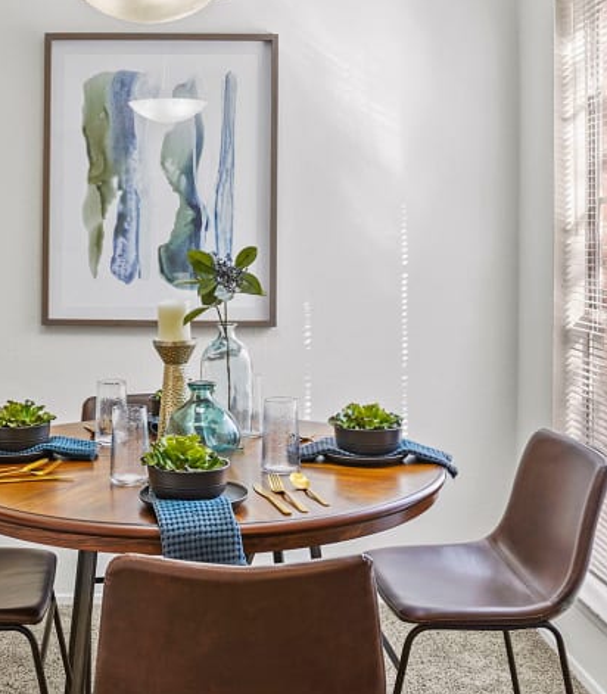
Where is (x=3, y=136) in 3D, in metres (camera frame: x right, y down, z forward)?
(-1.10, -0.77, 3.32)

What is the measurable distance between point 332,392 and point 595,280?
104 cm

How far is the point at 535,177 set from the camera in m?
3.33

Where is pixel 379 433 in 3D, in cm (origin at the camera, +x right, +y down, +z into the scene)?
(18, 21, 220)

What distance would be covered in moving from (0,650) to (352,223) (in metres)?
1.93

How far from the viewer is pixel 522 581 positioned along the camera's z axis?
88.1 inches

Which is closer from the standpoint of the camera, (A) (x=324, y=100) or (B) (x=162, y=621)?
(B) (x=162, y=621)

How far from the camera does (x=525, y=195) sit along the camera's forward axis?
11.2ft

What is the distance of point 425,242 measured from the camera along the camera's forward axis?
3475mm

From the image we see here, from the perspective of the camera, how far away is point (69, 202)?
10.9ft

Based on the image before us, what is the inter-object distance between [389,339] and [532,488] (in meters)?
1.19

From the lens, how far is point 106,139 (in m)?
3.32

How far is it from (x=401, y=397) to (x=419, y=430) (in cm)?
14

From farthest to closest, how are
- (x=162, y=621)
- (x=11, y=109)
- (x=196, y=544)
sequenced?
(x=11, y=109), (x=196, y=544), (x=162, y=621)

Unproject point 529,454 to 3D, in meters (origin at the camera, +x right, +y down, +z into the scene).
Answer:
(0.59, 0.28, 2.47)

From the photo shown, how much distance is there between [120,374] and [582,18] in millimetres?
1963

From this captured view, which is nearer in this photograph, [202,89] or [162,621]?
[162,621]

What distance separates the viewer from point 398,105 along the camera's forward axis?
11.3 feet

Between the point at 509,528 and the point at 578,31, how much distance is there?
160 centimetres

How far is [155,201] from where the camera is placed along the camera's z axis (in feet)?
11.0

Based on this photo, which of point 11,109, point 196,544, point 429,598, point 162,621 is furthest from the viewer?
point 11,109

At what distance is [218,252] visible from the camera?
3.40m

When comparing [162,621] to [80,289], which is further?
[80,289]
